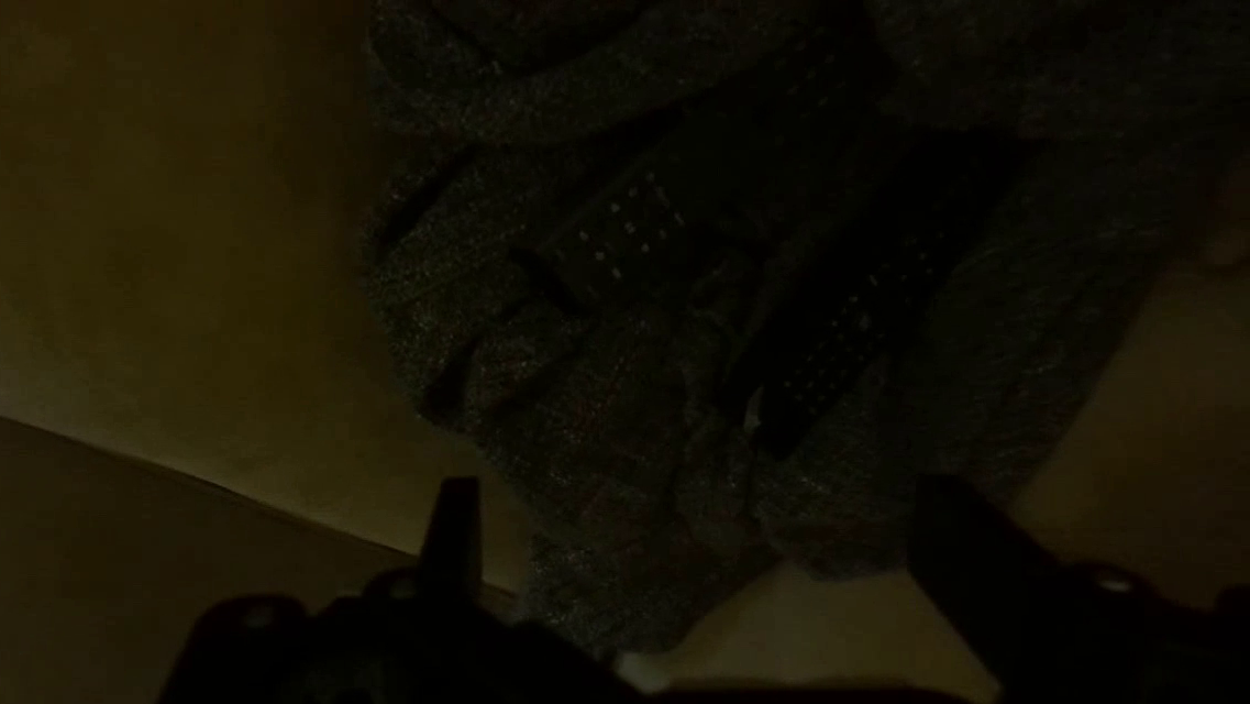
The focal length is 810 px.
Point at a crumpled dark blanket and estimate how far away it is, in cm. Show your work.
Position in the image: (603, 407)
Endpoints: (387, 327), (1127, 327)
Apparent size = 1127 − 387 = 740 px
Physical size ≈ 32.2 cm
Depth = focal length × physical size ÷ apparent size = 810 × 32.2 ÷ 740 = 35.2 cm
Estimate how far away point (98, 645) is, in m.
0.54
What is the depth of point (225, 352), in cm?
45.3
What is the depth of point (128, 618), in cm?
53.9
